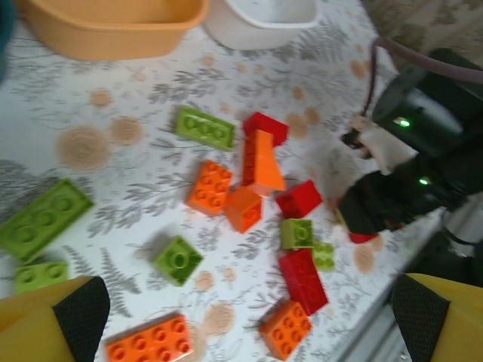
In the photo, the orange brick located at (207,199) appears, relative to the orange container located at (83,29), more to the right.
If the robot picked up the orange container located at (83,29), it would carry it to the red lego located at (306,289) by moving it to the right in the frame.
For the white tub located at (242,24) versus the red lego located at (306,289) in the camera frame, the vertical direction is up.
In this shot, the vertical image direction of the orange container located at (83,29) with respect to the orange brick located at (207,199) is up.
